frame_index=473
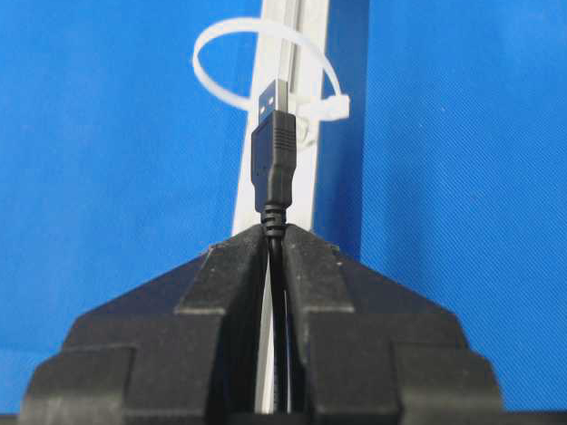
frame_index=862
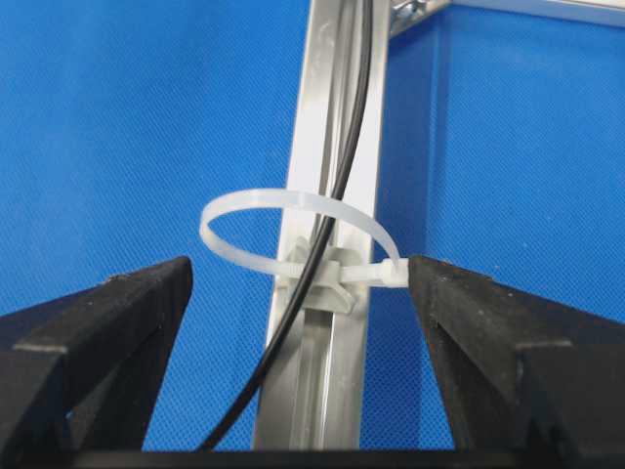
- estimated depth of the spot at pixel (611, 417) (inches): 2.7
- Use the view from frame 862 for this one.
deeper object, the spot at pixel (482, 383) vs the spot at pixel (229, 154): spot at pixel (229, 154)
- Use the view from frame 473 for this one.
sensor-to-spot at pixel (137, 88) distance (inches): 10.8
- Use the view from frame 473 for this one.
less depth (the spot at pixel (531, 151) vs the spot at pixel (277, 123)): spot at pixel (277, 123)
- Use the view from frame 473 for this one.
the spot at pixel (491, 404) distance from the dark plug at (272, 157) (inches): 4.2
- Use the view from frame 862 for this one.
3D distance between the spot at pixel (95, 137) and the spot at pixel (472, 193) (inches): 5.7
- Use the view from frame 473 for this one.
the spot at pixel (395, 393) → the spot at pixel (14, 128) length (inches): 9.5
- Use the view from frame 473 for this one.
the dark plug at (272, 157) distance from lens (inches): 6.3
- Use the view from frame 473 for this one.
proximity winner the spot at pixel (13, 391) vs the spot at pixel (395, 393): spot at pixel (395, 393)
